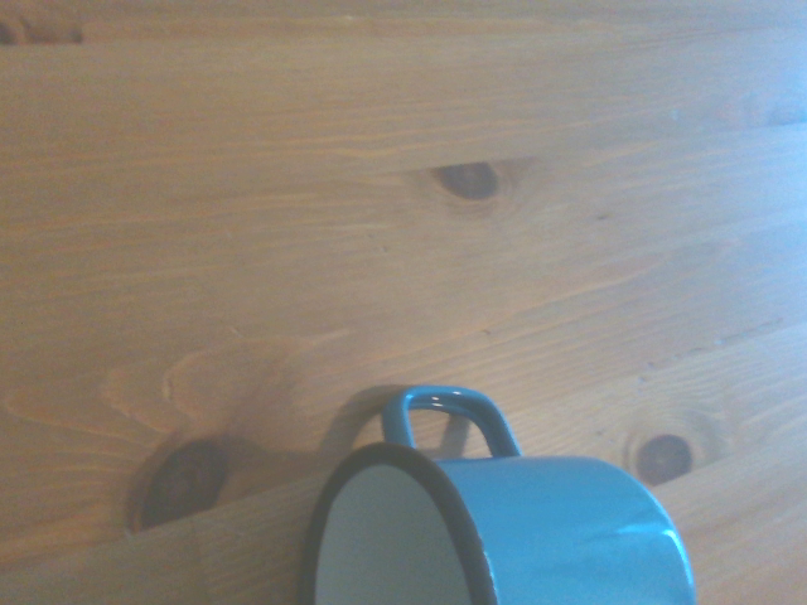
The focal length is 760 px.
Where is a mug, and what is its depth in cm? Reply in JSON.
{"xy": [508, 528], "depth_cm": 18.3}
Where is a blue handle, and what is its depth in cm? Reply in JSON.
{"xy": [449, 400], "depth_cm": 25.5}
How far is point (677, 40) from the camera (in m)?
0.329
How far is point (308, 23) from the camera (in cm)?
24.7
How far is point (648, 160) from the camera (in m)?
0.317
